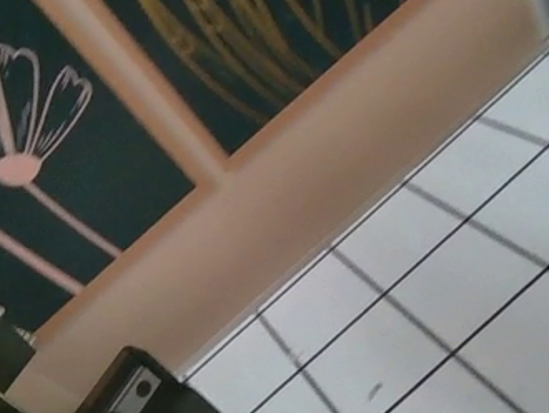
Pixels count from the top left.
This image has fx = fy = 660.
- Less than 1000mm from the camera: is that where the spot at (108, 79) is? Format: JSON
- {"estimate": true}
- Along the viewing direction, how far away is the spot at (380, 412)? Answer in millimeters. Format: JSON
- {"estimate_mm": 502}
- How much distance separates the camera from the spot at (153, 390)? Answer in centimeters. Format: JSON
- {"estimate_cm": 22.0}
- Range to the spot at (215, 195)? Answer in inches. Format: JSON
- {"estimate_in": 27.3}
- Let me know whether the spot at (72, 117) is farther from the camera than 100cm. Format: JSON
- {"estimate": false}
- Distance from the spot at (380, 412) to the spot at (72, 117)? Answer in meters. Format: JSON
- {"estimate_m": 0.376}
